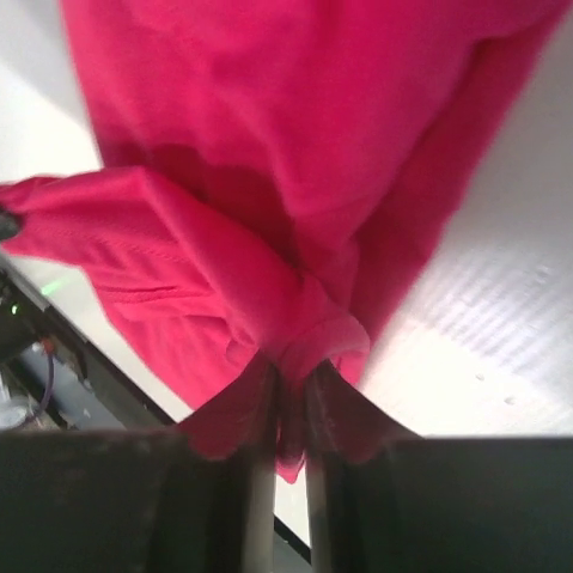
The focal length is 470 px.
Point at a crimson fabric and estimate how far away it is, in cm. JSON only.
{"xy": [291, 144], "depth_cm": 12.6}
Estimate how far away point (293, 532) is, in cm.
42.2
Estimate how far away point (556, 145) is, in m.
0.106
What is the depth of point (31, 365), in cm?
79.3
